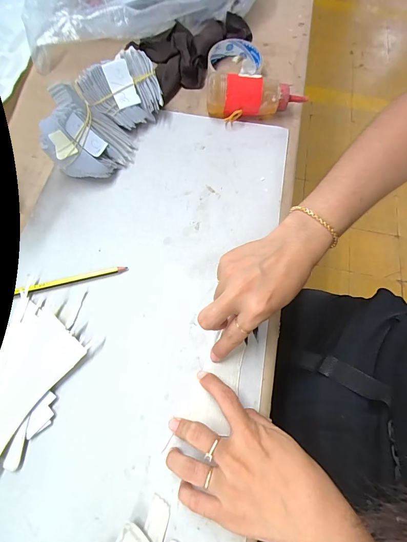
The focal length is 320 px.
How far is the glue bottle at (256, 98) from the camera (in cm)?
44.6
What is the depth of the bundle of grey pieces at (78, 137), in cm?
39.3
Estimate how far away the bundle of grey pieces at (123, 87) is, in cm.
42.8
